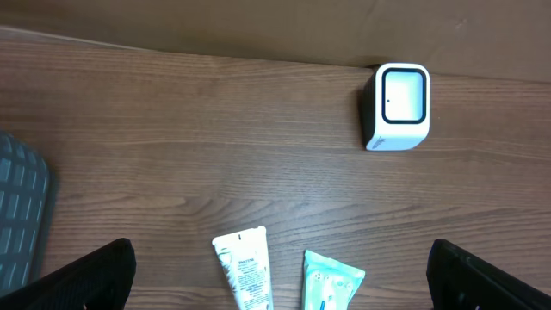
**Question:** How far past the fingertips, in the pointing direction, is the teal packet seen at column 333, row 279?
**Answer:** 20.2 cm

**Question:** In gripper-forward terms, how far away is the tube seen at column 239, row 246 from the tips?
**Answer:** 21.9 cm

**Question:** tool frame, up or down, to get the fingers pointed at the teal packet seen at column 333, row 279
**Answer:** down

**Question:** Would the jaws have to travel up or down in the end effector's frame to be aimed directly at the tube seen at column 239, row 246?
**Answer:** down

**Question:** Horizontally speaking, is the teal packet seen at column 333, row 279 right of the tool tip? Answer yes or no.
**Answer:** yes

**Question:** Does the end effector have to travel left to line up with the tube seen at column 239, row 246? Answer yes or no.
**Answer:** yes

